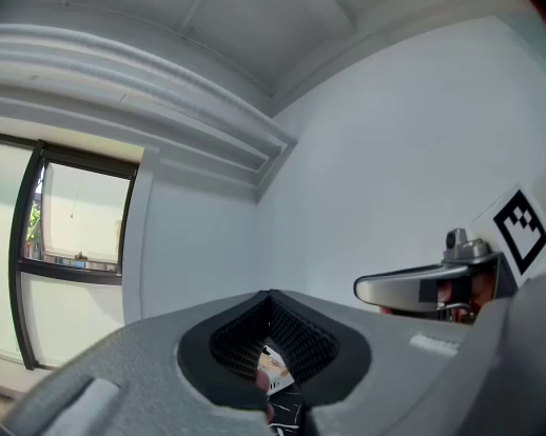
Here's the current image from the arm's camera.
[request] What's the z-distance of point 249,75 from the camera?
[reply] Point 249,75 has a depth from the camera of 1.551 metres.
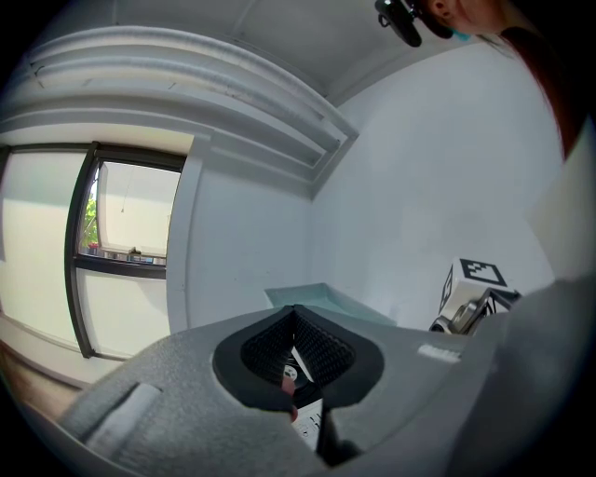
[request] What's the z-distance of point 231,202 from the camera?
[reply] Point 231,202 has a depth from the camera of 0.861 metres.
